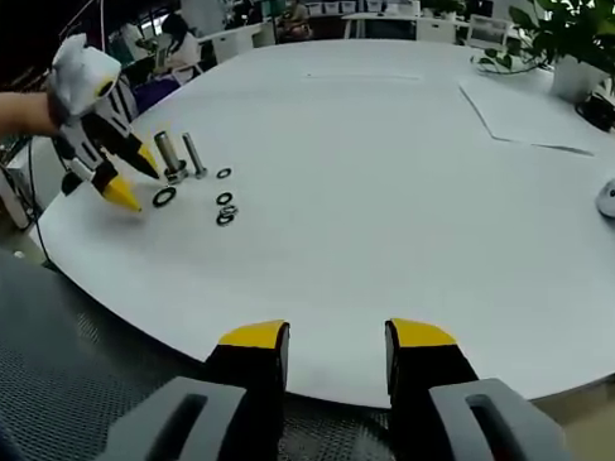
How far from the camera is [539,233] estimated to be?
0.177 meters

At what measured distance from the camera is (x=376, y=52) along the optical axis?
2.178ft

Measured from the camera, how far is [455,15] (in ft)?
6.457

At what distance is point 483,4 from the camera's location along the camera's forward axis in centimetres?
187.3

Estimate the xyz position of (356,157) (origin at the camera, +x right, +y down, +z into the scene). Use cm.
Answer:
(5.6, -8.3, 29.1)

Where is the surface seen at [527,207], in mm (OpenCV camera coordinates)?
(218, -17, 198)

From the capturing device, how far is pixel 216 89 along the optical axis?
0.602 metres

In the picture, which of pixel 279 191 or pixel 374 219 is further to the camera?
pixel 279 191

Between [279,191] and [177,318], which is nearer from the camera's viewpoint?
[177,318]

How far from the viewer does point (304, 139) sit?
1.098 feet

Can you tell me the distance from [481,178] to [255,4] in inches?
185.12

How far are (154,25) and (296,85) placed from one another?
589.0 centimetres

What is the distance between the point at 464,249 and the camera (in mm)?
187

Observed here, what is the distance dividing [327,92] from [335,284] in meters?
0.392

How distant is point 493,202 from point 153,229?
1.176 ft

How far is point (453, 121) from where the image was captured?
1.052 feet

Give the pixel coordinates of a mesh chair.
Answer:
[71, 371]

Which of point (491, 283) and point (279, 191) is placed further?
point (279, 191)
